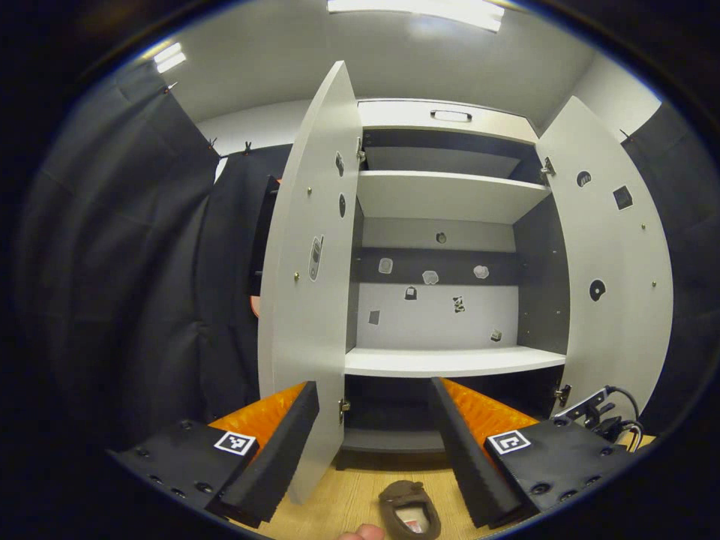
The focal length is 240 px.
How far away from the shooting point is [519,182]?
517mm

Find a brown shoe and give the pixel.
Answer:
(409, 512)

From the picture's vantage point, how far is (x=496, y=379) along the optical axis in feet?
2.160

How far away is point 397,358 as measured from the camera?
579 mm

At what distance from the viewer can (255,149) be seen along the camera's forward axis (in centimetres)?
129.5

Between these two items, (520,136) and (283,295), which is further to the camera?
(520,136)

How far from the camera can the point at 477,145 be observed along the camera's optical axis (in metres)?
0.602

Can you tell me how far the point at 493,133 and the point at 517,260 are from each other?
0.508 m

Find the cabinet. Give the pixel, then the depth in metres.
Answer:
(454, 361), 0.519 metres

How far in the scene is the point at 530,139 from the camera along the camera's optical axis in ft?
1.676

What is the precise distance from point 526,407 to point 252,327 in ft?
3.966

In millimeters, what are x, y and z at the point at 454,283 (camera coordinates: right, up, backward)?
(319, -50, -770)

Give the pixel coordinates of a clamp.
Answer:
(607, 421)

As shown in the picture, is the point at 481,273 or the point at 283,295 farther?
the point at 481,273

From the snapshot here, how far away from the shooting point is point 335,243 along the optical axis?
1.338ft

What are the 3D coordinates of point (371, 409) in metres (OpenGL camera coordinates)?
(0.034, -0.551, -0.708)

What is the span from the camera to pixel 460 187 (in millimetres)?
595

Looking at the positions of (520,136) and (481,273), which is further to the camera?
(481,273)

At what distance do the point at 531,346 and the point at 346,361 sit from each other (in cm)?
57.0

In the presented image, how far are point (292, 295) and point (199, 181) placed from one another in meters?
1.261
